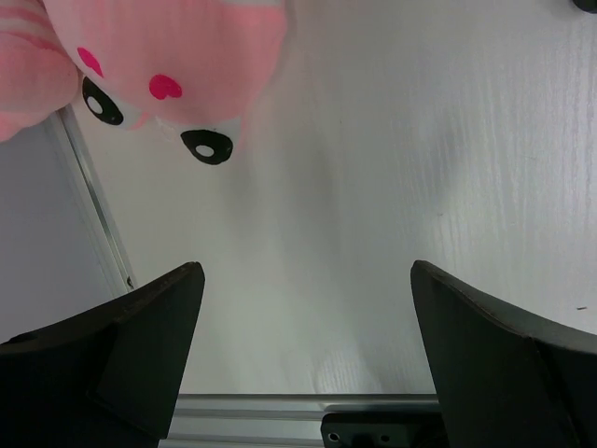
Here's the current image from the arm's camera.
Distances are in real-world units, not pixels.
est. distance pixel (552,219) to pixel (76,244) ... 0.342 m.
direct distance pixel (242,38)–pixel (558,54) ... 0.154 m.
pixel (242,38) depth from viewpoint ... 0.155 m.
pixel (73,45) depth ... 0.162 m.
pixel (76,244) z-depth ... 0.297 m.
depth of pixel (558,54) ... 0.179 m.
